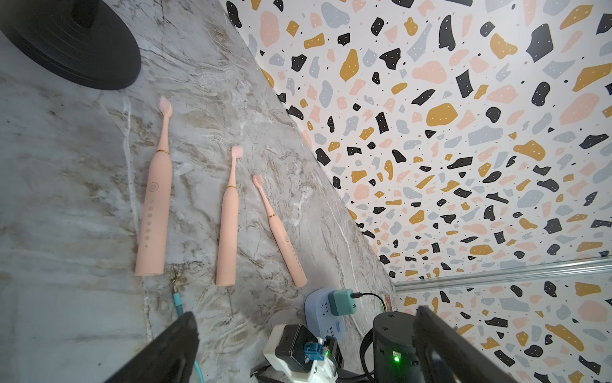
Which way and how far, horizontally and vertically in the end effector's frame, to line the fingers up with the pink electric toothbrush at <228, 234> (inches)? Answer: 4.1 inches to the left, 3.5 inches down
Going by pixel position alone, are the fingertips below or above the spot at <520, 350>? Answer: above
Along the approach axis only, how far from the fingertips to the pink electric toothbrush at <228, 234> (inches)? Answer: ~7.2 inches
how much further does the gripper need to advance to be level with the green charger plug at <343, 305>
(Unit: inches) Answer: ~8.7 inches
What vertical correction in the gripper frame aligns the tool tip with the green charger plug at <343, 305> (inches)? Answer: 10.6 inches down
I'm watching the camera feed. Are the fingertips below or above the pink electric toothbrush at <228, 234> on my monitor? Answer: below
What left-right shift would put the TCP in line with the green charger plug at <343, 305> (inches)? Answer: 3.1 inches to the right
